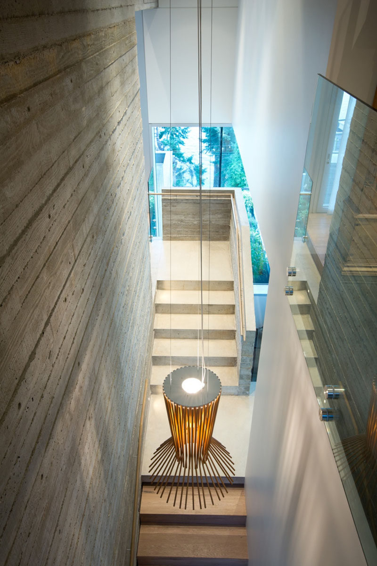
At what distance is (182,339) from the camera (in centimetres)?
599

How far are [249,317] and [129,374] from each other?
6.73 ft

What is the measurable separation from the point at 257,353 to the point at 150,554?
3.04 meters

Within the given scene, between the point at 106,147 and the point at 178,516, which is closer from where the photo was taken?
the point at 106,147

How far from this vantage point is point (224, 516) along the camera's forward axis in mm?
4656

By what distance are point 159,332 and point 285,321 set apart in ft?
11.2

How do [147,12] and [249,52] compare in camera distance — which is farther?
[147,12]

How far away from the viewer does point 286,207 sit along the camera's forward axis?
8.68ft

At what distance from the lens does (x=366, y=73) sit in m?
1.45

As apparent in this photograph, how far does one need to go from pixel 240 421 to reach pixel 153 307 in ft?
6.27

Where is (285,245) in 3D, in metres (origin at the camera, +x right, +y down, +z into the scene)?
(0.60, -0.23, 2.64)

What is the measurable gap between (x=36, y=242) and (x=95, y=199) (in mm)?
922

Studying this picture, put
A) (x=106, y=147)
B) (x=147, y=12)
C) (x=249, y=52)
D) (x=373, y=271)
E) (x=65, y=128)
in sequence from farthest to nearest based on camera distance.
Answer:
(x=147, y=12) → (x=249, y=52) → (x=106, y=147) → (x=65, y=128) → (x=373, y=271)

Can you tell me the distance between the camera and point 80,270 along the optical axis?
195 centimetres

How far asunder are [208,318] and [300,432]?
12.6 feet

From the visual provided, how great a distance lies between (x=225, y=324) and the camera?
607 centimetres

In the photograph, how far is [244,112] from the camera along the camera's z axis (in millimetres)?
5102

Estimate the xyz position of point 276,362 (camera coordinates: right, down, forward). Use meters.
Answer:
(0.62, 0.57, 3.05)

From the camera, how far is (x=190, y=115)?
746 cm

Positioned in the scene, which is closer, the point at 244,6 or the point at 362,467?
the point at 362,467

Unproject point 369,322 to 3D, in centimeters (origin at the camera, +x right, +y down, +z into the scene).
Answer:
(50, 11, 120)

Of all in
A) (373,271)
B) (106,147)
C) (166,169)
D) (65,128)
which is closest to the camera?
(373,271)

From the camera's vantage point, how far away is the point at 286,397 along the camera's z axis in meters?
2.71
